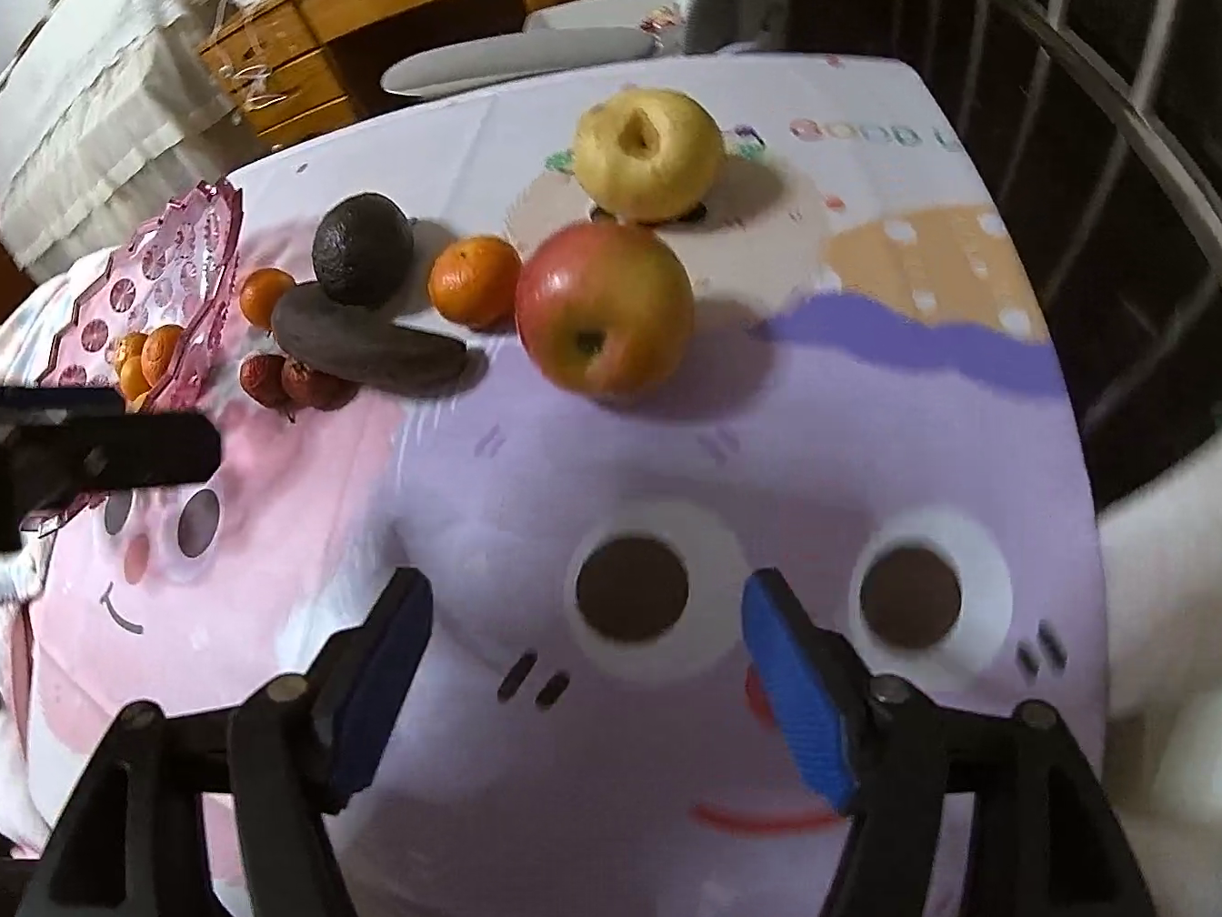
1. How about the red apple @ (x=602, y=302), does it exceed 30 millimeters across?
yes
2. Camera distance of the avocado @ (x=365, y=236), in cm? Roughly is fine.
25 centimeters
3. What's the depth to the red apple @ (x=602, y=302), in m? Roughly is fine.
0.18 meters
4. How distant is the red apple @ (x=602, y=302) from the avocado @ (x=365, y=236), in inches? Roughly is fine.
6 inches
